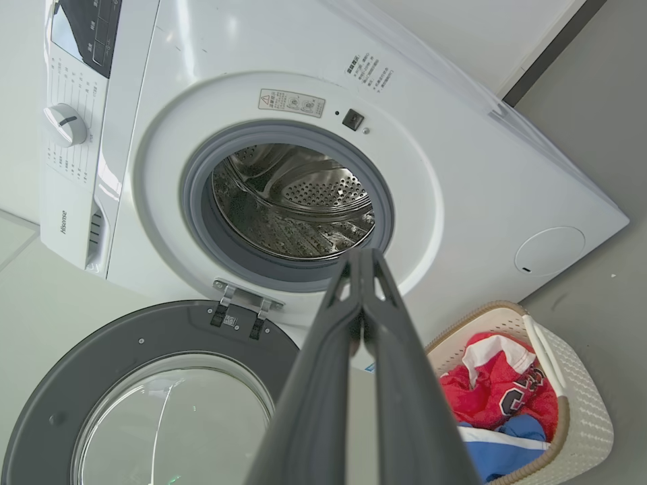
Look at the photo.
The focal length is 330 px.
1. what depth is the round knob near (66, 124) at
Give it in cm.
46.3 centimeters
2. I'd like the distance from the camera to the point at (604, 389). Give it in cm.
43.8 centimeters
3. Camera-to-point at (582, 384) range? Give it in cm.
40.7 centimeters
